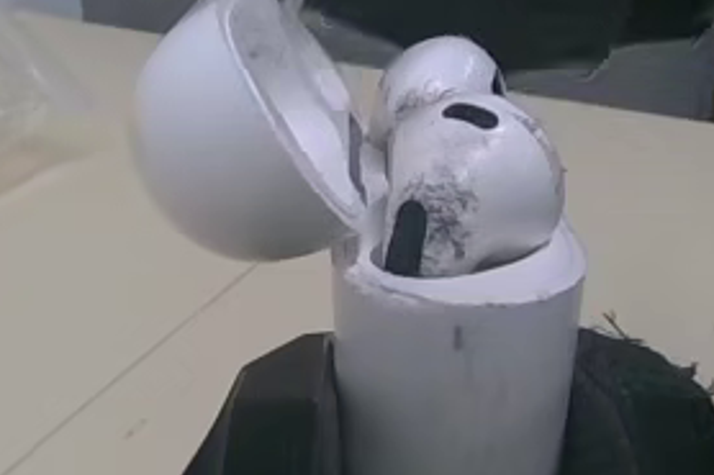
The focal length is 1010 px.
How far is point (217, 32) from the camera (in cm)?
7.4
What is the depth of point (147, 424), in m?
0.330
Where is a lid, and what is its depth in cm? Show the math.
Position in the image: (250, 147)
Opposite edges: (174, 26), (320, 247)
Span in the image = sqrt((320 - 174)^2 + (247 - 26)^2) = 265 px
Real span ≈ 2.0 cm
Distance from the camera = focal length * real span / span in the image = 1010 * 2.0 / 265 = 7.6 cm
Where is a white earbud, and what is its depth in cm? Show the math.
Position in the image: (473, 170)
Opposite edges: (391, 184), (563, 184)
Span in the image = 563 - 391 = 172 px
Real span ≈ 1.4 cm
Distance from the camera = focal length * real span / span in the image = 1010 * 1.4 / 172 = 8.2 cm
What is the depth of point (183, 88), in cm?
7.3
